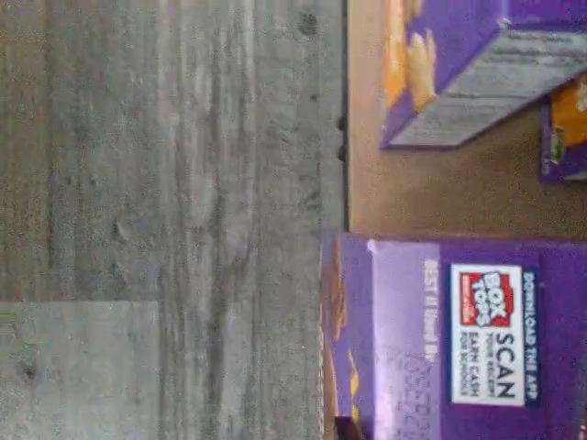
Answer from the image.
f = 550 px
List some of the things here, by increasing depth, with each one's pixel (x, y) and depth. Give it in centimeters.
1. purple snack box: [453, 69], 20.2 cm
2. purple snack box: [564, 112], 32.6 cm
3. brown cardboard box: [491, 185], 35.8 cm

